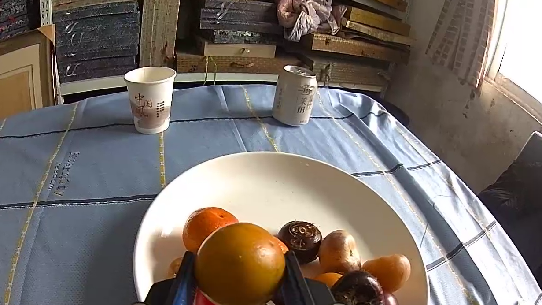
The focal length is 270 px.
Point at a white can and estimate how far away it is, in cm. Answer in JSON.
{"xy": [297, 86], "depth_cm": 38.2}
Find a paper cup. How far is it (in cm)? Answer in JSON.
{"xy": [150, 86], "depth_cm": 31.3}
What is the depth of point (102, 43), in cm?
93.7
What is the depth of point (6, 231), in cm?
20.8
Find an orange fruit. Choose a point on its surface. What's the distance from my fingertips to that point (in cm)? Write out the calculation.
Where the fingertips would meet: pixel (238, 263), depth ≈ 13.1 cm
Orange fruit: pixel (204, 221), depth ≈ 19.8 cm
Forward = object depth - fingertip depth = 19.8 - 13.1 = 6.7 cm
Right of the fingertips ≈ -2.5 cm
Down from the fingertips ≈ -1.4 cm
Distance = √(forward² + right² + down²) = √(6.7² + (-2.5)² + (-1.4)²) = 7.3 cm
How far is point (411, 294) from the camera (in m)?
0.190
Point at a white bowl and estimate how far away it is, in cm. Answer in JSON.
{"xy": [267, 189], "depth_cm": 28.9}
